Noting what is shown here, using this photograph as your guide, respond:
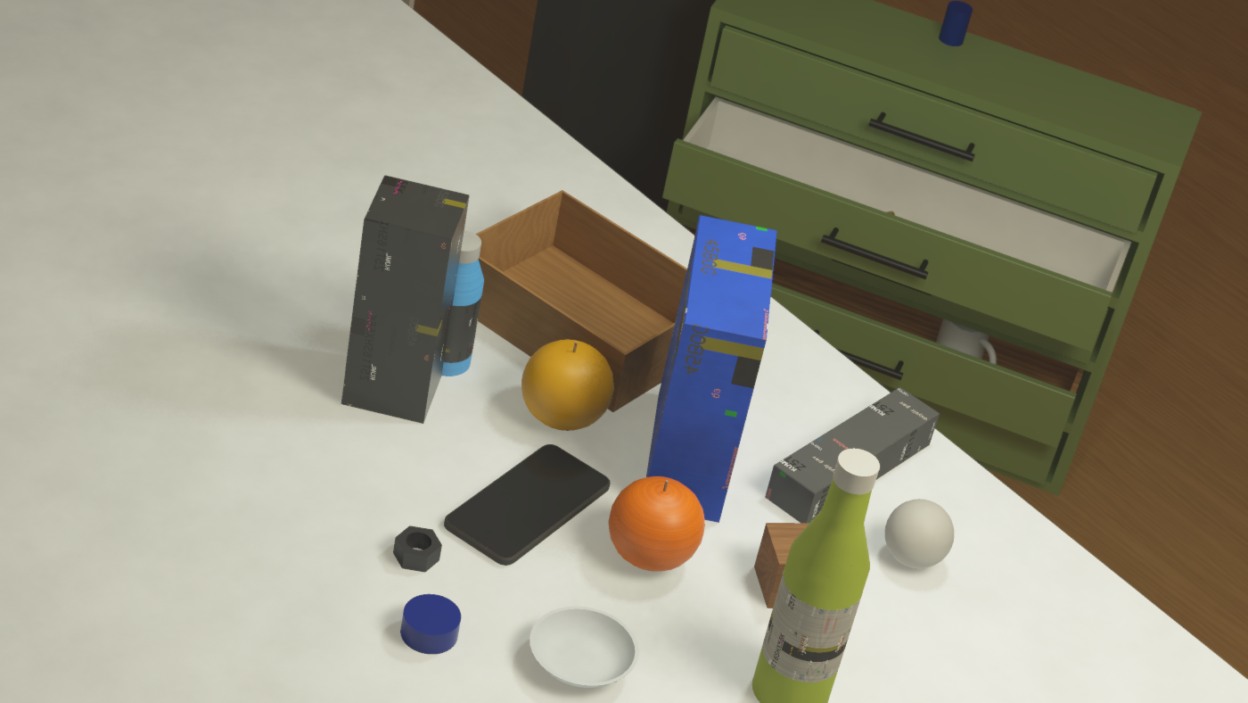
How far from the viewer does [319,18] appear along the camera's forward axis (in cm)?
246.8

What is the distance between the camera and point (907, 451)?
2036 mm

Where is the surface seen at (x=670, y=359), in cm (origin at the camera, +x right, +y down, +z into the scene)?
(3.9, 0.7, 194.0)

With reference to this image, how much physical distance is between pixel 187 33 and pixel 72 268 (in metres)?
0.42

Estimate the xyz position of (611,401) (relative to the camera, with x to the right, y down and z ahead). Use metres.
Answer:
(-0.011, 0.043, 2.027)

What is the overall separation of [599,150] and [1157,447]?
0.95 metres

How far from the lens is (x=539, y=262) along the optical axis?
2.18m

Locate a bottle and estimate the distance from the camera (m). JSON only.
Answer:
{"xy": [819, 591], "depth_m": 1.698}

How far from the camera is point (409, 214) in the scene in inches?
73.89

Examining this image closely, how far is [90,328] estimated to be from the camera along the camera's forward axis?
6.563ft

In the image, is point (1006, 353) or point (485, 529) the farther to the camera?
point (1006, 353)

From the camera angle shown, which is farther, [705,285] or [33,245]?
[33,245]

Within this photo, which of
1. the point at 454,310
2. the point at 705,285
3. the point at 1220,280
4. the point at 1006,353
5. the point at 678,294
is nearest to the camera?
the point at 705,285

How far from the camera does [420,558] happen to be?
182.5cm

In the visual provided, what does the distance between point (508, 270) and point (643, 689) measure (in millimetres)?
524

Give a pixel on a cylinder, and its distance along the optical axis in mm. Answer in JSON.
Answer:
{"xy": [431, 624], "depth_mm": 1761}

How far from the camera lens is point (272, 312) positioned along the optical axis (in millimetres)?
2060

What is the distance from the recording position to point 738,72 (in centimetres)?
321.4

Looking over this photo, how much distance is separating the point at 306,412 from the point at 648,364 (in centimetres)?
29.8
